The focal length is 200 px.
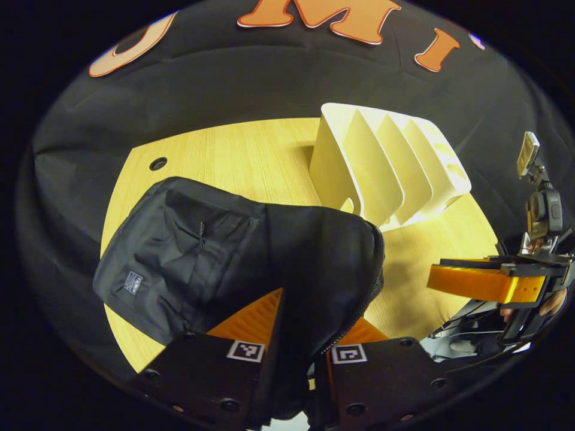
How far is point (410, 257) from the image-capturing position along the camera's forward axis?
355 mm

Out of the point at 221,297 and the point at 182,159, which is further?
the point at 182,159

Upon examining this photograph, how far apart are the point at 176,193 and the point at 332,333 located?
0.333 meters

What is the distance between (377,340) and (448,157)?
0.512 meters

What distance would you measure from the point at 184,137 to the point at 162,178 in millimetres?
193

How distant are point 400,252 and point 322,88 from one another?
53.7 centimetres

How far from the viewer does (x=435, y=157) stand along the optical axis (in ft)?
1.059

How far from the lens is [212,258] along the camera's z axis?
250 millimetres

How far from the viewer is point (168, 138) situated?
1.652ft

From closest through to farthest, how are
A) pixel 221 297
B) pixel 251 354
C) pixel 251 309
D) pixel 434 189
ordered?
pixel 251 354 < pixel 251 309 < pixel 221 297 < pixel 434 189

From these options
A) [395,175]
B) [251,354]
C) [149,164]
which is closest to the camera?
[251,354]

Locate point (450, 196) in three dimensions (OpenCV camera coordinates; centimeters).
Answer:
(37.4, -5.3, 32.2)

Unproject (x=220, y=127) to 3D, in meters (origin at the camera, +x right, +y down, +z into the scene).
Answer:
(-0.220, -0.319, 0.530)

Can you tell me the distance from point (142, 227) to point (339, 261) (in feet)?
1.008

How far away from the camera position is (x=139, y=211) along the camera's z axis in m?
0.264

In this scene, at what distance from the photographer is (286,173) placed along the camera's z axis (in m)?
0.446

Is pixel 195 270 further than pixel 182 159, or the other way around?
pixel 182 159

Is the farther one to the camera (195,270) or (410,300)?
(410,300)

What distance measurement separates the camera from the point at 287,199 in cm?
40.6

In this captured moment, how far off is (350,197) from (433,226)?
32.2 cm

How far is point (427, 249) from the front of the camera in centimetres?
36.6

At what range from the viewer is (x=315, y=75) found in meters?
0.386

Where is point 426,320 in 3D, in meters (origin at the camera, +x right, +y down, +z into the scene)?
(0.303, 0.265, 0.277)
